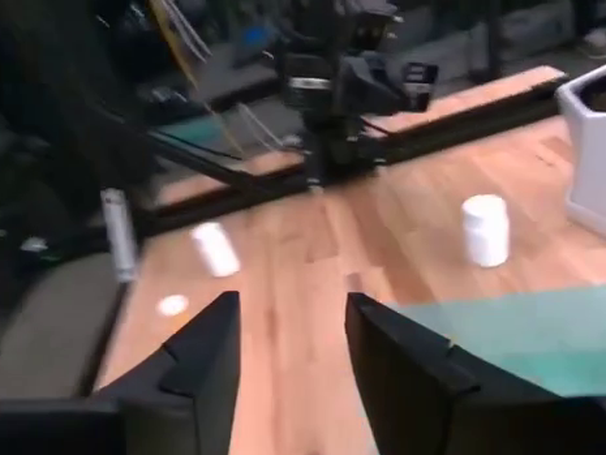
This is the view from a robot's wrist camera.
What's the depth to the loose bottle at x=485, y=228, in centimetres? 42.7 centimetres
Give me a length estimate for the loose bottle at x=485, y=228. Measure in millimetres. 80 millimetres
